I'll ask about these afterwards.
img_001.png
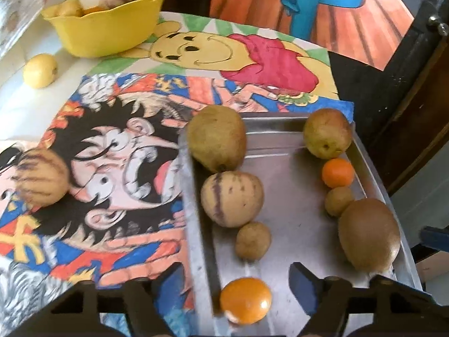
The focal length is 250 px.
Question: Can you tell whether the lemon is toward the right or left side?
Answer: left

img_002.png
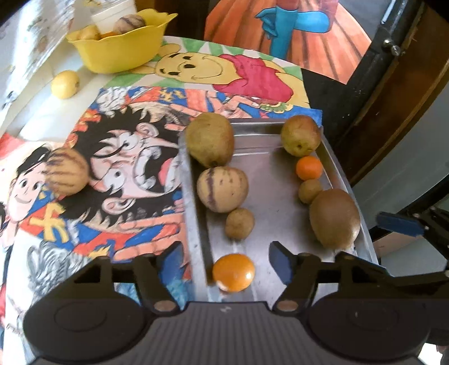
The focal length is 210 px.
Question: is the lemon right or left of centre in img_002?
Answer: left

